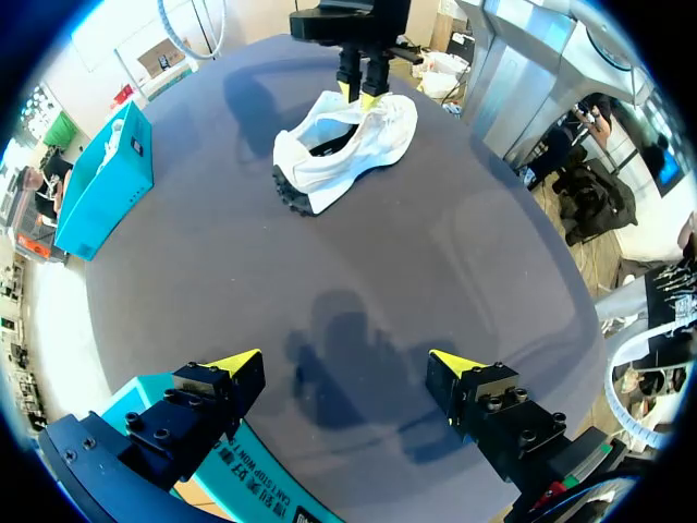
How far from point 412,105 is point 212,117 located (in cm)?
45.8

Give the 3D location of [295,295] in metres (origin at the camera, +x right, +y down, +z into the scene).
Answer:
(-0.066, 0.037, 0.292)

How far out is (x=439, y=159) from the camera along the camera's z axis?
13.94 inches

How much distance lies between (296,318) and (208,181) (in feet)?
0.981

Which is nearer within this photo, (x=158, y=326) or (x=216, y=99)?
(x=158, y=326)

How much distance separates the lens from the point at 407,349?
0.273 m

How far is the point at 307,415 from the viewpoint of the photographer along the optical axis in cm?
24.9

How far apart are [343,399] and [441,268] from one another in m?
0.218

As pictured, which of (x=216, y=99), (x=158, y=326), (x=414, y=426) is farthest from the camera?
(x=216, y=99)

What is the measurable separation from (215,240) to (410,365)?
33.3cm

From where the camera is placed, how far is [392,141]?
1.005 feet

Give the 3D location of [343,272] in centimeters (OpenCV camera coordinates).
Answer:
(-0.4, 0.8, 30.0)

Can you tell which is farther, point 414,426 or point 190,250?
point 190,250

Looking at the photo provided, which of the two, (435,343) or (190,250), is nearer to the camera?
(435,343)

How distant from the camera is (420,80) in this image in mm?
1589

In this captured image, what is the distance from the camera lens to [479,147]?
368 millimetres

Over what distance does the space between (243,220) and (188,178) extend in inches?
7.38

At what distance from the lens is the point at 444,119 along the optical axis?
0.389 m

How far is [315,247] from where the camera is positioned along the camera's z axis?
309 mm

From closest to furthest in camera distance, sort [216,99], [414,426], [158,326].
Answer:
[414,426]
[158,326]
[216,99]

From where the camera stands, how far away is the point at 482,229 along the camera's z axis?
0.318 metres

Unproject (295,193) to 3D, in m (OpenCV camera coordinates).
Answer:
(-0.068, -0.099, 0.294)

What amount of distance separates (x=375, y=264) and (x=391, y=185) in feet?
0.428
